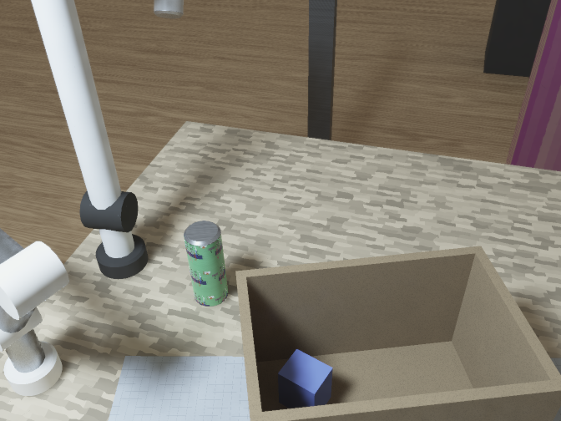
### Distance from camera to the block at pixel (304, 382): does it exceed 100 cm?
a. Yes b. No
b.

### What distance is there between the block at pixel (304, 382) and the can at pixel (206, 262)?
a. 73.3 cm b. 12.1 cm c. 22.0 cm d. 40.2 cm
c.

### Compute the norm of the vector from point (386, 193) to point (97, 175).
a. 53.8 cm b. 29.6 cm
a.

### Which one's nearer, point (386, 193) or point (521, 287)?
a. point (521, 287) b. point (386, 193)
a.

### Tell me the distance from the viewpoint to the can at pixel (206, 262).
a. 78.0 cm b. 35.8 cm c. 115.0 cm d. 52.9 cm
a.

